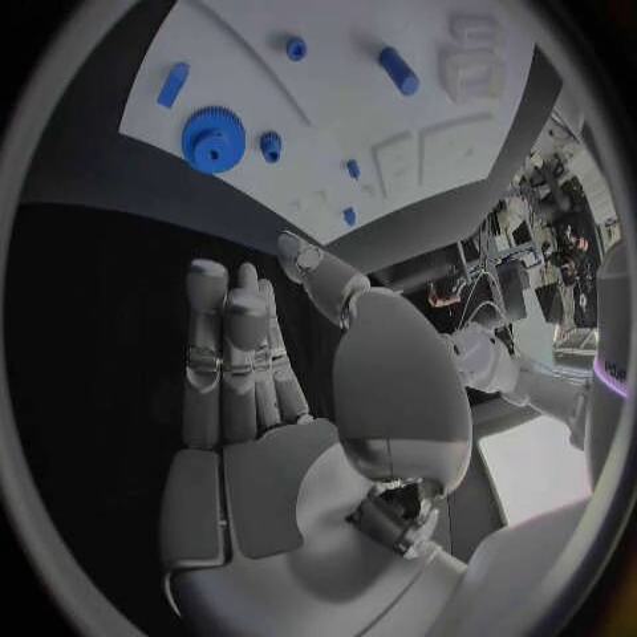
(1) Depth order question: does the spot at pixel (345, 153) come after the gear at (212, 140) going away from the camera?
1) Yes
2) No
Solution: 1)
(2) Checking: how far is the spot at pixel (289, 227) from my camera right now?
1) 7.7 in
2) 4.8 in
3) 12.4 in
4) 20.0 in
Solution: 3)
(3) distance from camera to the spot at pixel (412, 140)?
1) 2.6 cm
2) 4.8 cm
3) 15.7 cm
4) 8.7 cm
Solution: 3)
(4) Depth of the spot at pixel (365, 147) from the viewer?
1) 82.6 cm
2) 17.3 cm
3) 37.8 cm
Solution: 2)
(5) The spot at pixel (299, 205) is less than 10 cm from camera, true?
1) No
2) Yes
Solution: 1)
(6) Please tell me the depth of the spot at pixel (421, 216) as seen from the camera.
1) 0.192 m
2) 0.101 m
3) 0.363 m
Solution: 3)
